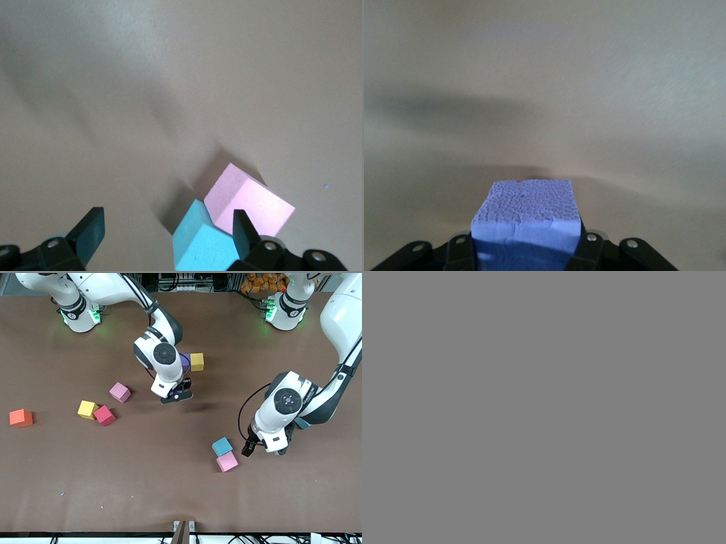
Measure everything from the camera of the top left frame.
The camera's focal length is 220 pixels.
To be in line with the light blue block near (x=206, y=245), the fingertips should slide 3.5 centimeters to the right.
To line up with the pink block near (x=249, y=206), the gripper must shift right.
Along where the gripper points, the separation between its tips and the pink block near (x=249, y=206) is 5.6 centimeters.
In the tool frame, the light blue block near (x=206, y=245)'s up/down displacement from the approach line is 5.3 centimeters down.
